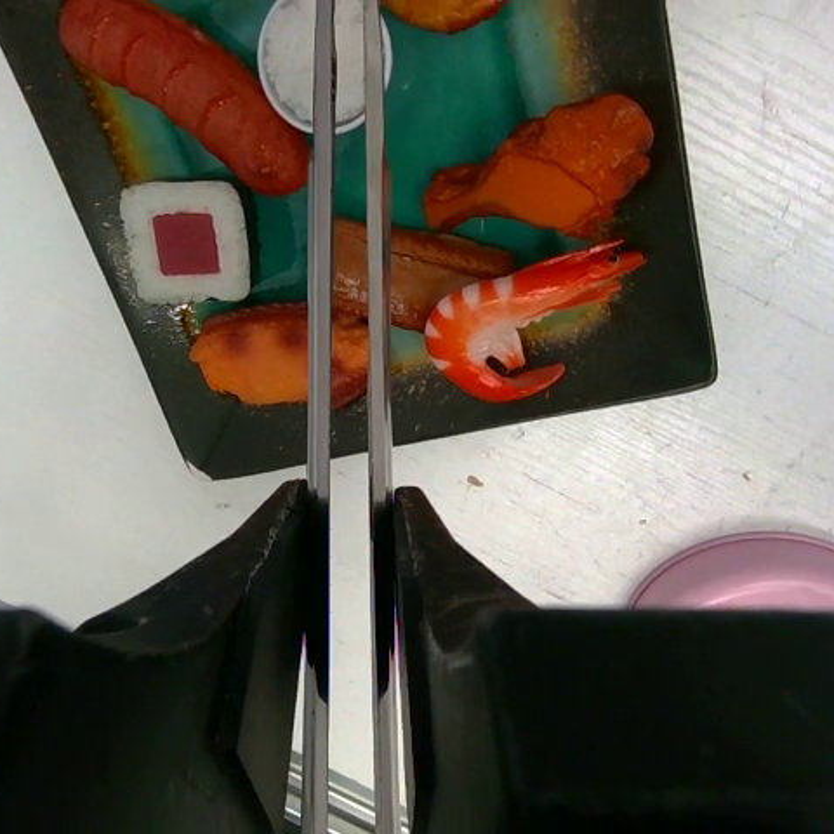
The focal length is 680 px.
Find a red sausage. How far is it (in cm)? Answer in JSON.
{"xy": [134, 44], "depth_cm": 20.9}
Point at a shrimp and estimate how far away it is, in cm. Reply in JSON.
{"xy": [473, 322], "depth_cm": 22.5}
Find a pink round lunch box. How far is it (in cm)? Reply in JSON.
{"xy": [775, 572], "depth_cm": 25.9}
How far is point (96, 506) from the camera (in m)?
0.34
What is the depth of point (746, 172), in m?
0.22
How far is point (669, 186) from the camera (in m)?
0.20
